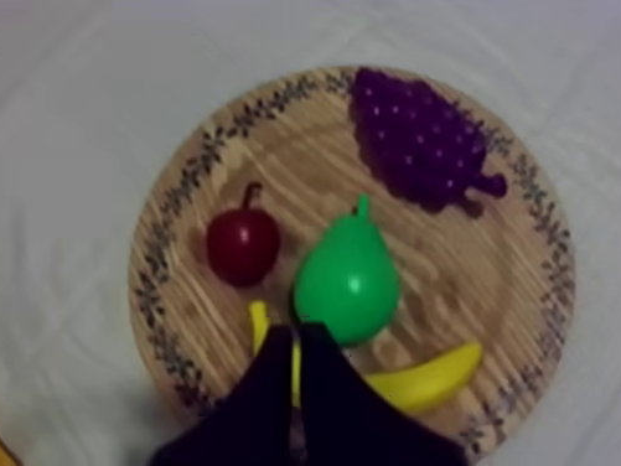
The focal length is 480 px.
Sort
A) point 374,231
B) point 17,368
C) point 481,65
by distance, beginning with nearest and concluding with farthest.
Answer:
1. point 374,231
2. point 17,368
3. point 481,65

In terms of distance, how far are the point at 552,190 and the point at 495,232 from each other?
59 millimetres

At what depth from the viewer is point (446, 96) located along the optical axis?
36.5 cm

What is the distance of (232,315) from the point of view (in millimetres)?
335

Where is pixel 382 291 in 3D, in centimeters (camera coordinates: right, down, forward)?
(4.3, 3.5, 28.2)

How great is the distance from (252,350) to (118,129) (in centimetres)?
23.0

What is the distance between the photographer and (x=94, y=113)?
40.6cm

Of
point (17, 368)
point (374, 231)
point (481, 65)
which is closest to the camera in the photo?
point (374, 231)

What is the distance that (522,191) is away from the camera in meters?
0.342

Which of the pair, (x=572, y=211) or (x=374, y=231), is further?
(x=572, y=211)

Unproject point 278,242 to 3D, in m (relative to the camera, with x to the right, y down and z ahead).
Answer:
(-0.021, 0.006, 0.320)

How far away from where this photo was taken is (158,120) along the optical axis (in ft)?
1.303

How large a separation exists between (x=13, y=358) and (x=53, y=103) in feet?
0.816

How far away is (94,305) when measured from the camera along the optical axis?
35.0 centimetres

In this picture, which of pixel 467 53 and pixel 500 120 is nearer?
pixel 500 120

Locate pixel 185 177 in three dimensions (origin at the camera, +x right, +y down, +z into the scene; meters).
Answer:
(-0.097, -0.043, 0.363)

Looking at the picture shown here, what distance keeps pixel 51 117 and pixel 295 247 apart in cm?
27.9

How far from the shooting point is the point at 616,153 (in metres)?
0.355

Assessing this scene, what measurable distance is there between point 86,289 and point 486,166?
33.1 centimetres

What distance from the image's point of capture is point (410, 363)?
0.317 meters

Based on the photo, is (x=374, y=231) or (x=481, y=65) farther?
(x=481, y=65)

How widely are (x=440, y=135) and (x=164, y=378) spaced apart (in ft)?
0.829

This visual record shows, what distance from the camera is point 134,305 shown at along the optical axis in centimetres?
33.3
